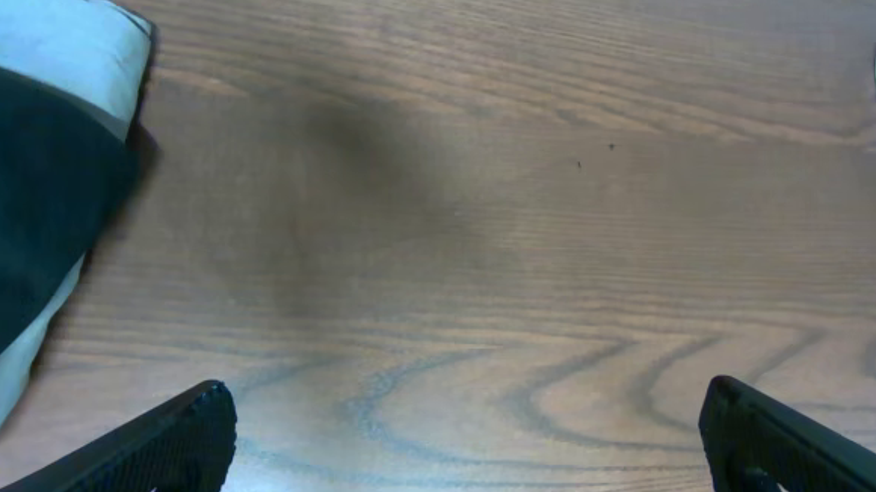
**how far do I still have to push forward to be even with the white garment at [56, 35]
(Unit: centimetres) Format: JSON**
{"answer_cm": 22.7}

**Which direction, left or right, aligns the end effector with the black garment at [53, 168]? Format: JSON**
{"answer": "left"}

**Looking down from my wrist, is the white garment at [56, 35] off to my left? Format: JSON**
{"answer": true}

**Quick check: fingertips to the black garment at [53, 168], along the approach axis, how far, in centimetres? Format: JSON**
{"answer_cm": 15.7}

